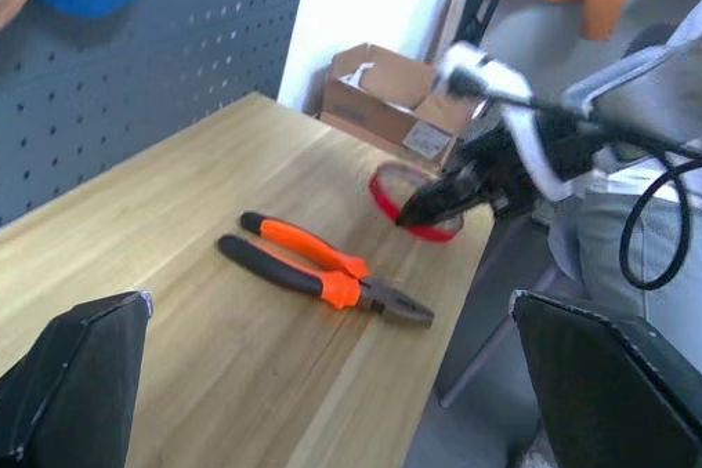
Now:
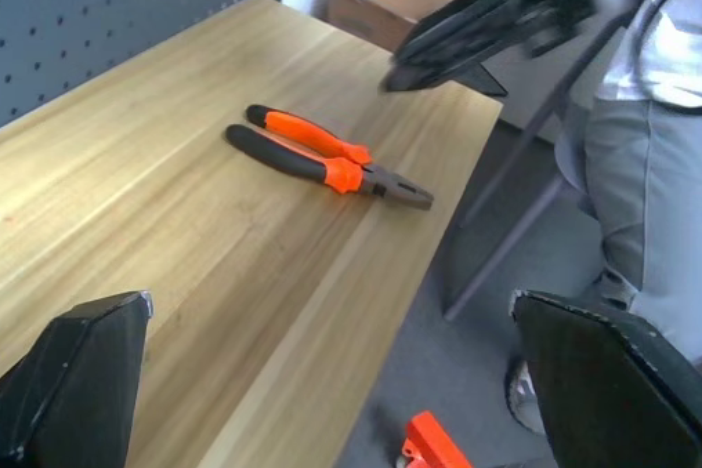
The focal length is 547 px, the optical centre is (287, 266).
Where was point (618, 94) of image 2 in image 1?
[609, 187]
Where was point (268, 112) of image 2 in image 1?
[263, 220]
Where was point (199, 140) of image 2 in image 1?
[191, 250]
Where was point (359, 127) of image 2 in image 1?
[355, 234]
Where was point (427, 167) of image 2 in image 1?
[426, 277]
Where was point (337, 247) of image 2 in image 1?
[334, 371]
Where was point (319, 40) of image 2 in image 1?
[315, 140]
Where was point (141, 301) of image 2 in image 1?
on the gripper
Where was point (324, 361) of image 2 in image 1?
out of view
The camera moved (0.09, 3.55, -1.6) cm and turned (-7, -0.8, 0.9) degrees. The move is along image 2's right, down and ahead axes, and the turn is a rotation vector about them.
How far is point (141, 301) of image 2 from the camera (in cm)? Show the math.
Match in image 1: it moves with the camera, so can't triangulate
Depth ≈ 10.3 cm
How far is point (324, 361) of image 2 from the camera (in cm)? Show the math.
Match in image 1: out of view, so can't triangulate
Depth ≈ 29.4 cm
